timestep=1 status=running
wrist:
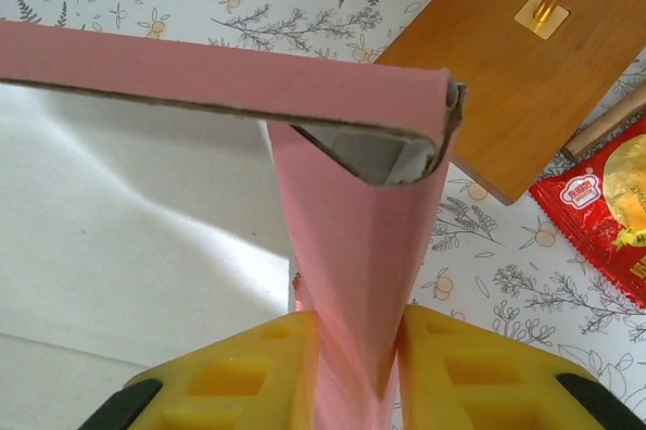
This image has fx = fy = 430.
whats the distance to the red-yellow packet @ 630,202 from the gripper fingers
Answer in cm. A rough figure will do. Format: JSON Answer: {"value_cm": 21}
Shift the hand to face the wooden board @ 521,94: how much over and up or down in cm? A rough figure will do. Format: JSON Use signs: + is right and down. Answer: {"right_cm": 10, "down_cm": -1}
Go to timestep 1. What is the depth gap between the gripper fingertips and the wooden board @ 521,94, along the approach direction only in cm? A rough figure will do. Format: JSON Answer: {"value_cm": 18}
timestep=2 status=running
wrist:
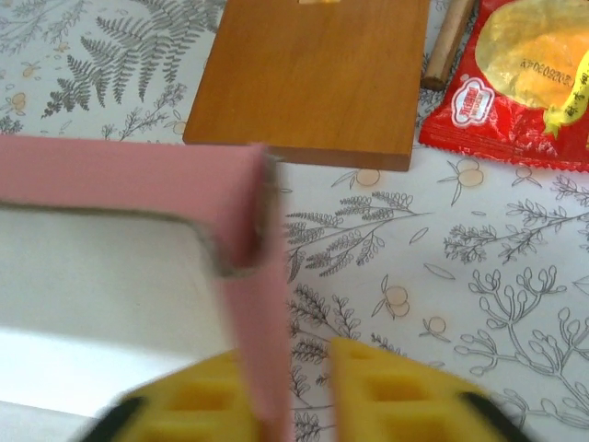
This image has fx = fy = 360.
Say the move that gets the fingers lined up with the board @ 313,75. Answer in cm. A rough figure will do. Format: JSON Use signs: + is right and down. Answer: {"right_cm": 1, "down_cm": -6}
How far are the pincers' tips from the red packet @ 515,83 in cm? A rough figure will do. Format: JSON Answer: {"value_cm": 15}
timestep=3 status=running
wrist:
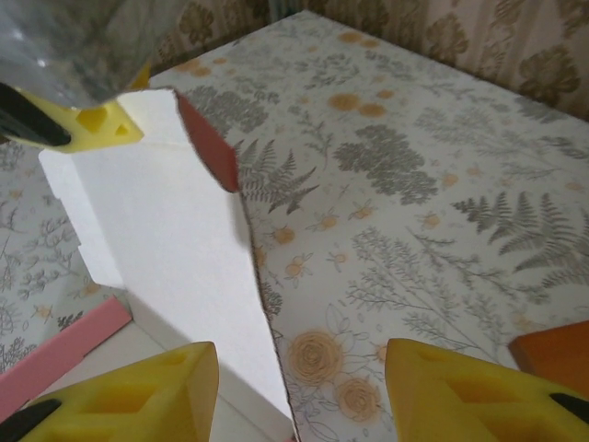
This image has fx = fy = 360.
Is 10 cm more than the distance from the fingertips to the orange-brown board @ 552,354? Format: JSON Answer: {"value": false}
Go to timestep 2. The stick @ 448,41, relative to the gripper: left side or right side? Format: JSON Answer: {"value": "right"}
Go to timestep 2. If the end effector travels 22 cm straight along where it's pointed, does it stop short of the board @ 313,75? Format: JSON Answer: {"value": false}
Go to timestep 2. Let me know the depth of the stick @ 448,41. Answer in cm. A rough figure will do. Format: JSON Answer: {"value_cm": 18}
